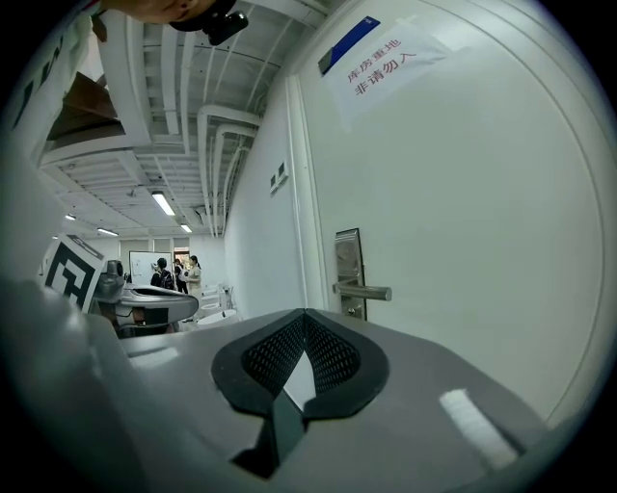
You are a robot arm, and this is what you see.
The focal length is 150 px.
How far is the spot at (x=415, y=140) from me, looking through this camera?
Approximately 186mm.
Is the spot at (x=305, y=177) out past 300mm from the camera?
yes
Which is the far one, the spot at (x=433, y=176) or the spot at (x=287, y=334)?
The farther one is the spot at (x=433, y=176).
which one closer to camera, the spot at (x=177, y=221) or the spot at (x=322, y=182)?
That's the spot at (x=322, y=182).
